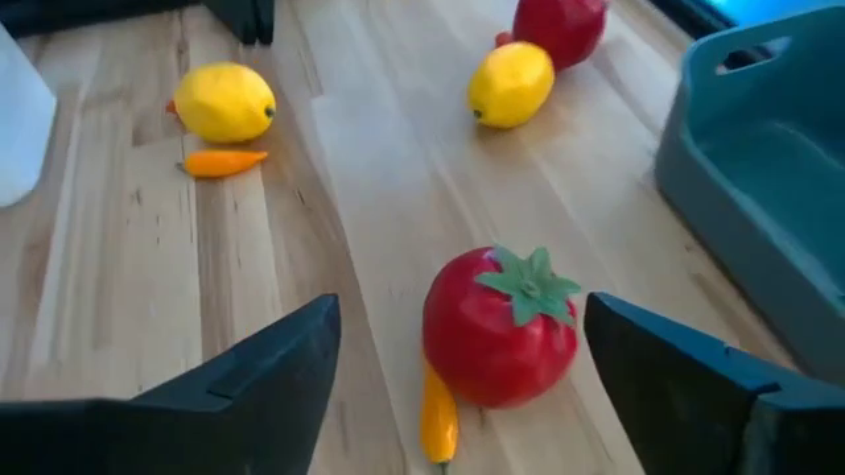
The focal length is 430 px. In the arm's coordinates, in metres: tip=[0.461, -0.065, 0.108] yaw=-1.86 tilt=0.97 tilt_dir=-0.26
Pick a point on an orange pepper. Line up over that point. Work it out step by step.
Orange pepper: at (436, 416)
Going straight down, the gripper lands at: (462, 396)
Error right in the picture ≈ -0.012 m
Error up in the picture ≈ -0.003 m
Picture right, in the arm's axes = (cos(yaw), sin(yaw)) = (cos(-1.86), sin(-1.86)) = (-0.285, -0.958)
Picture up, in the arm's axes = (-sin(yaw), cos(yaw)) = (0.958, -0.285)
Move = error right · picture right + error up · picture up = -0.012 · (-0.285, -0.958) + (-0.003) · (0.958, -0.285) = (0.001, 0.012) m
Goal = tip + move = (0.461, -0.065) + (0.001, 0.012) = (0.462, -0.053) m
Distance to move = √(0.001² + 0.012²) = 0.012 m
Already lined up (within 0.02 m)? 0.012 < 0.02, so yes
